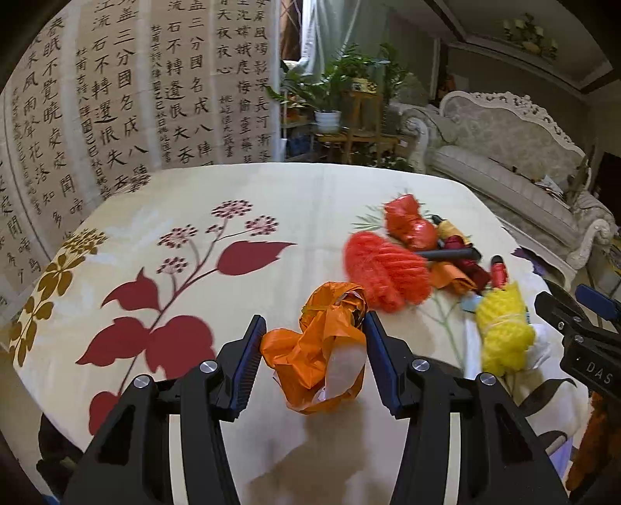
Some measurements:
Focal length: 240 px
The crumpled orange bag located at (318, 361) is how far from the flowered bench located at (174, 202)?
I'd say 362 mm.
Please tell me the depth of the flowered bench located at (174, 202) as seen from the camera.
About 336 mm.
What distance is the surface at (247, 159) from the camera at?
1077 mm, roughly.
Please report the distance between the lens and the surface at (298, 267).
Around 234 mm.
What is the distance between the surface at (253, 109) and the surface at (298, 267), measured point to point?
Roughly 1043 mm.
